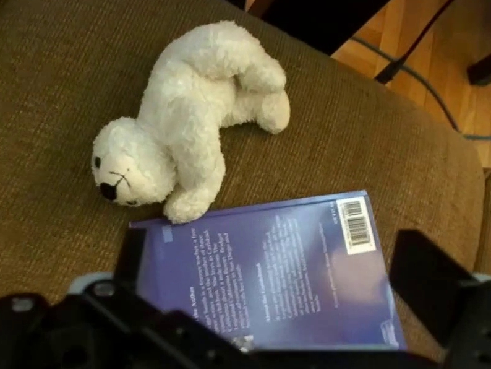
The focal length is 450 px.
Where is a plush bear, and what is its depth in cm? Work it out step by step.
Pixel: (182, 112)
Edges: (116, 202), (263, 47)
Size in pixels = √((263 − 116)² + (202 − 47)²) = 214 px
Physical size ≈ 17.1 cm
Depth = focal length × physical size ÷ size in pixels = 450 × 17.1 ÷ 214 = 36.0 cm
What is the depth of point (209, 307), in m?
0.369
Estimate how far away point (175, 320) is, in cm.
9.6
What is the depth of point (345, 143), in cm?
44.7
